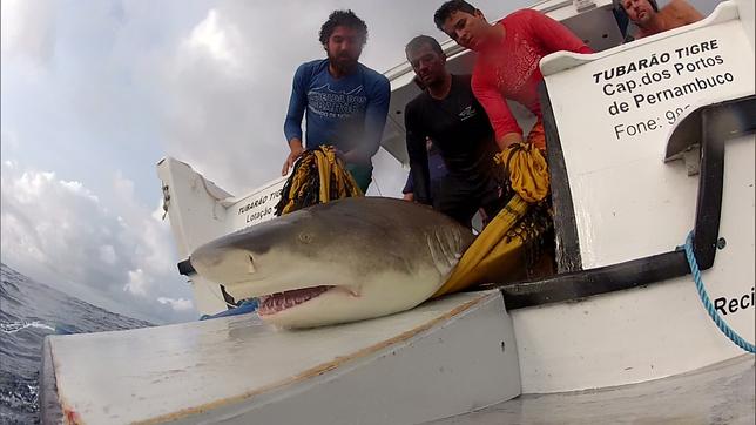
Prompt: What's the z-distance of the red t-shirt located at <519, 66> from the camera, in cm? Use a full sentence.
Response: The red t-shirt located at <519, 66> is at a depth of 359.3 centimetres.

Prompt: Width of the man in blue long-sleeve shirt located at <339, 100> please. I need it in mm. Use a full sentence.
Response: The true width of the man in blue long-sleeve shirt located at <339, 100> is 505 millimetres.

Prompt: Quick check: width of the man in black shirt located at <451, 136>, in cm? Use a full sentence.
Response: Measured across, the man in black shirt located at <451, 136> comes to 41.6 centimetres.

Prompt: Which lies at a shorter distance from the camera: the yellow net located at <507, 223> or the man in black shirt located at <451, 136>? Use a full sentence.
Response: Between the yellow net located at <507, 223> and the man in black shirt located at <451, 136>, the one more in the foreground is the yellow net.

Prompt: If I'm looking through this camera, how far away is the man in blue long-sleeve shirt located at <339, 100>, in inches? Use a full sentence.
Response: The man in blue long-sleeve shirt located at <339, 100> has a depth from the camera of 172.0 inches.

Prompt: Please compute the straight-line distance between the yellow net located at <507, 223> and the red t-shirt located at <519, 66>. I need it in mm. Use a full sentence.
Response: The vector from the yellow net located at <507, 223> to the red t-shirt located at <519, 66> has a length of 849 millimetres.

